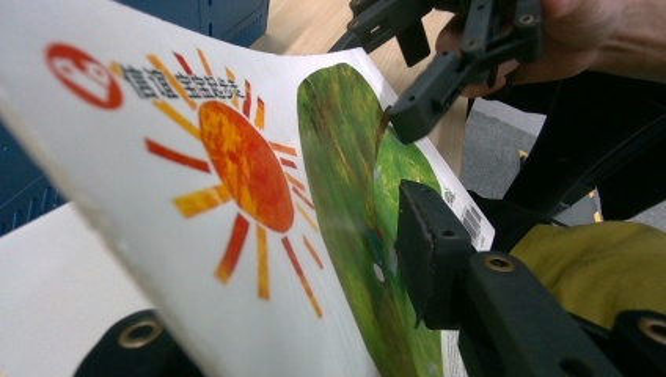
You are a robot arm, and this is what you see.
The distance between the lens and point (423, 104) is 0.141m.
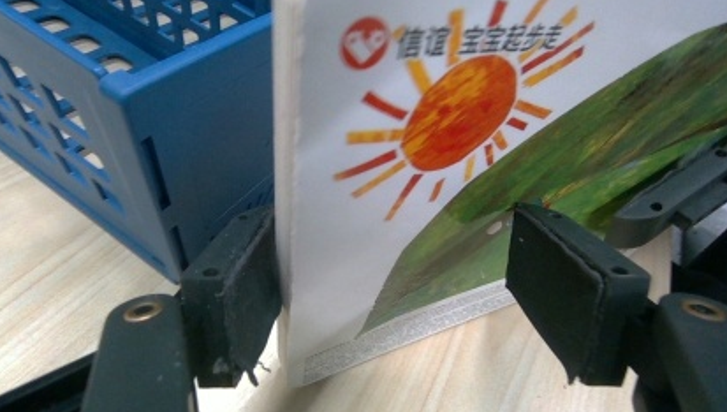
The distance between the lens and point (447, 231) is 0.087m.
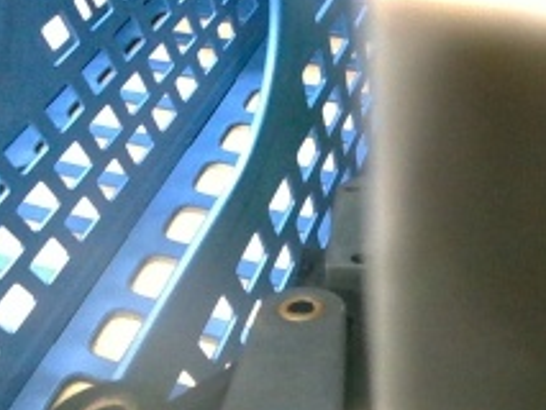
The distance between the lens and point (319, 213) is 0.177m.
